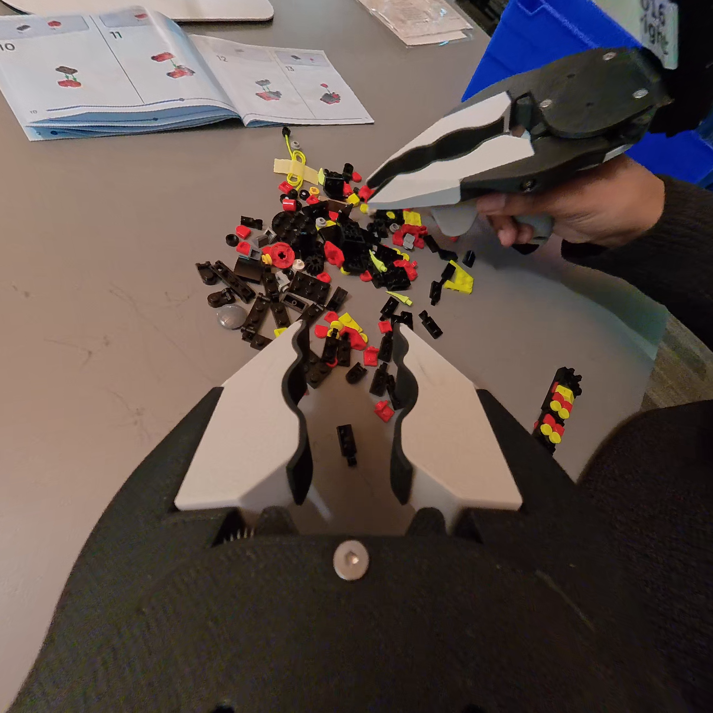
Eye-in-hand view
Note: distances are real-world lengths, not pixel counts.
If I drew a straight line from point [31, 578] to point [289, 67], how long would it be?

40.3 cm.

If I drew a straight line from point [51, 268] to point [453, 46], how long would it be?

59.8 cm.

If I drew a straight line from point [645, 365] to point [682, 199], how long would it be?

16.5 cm.

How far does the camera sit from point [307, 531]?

14.6 cm.

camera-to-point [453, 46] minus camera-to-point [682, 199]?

24.2 cm.

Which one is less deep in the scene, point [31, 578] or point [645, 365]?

Point [31, 578].

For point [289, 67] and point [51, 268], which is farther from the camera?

Point [289, 67].

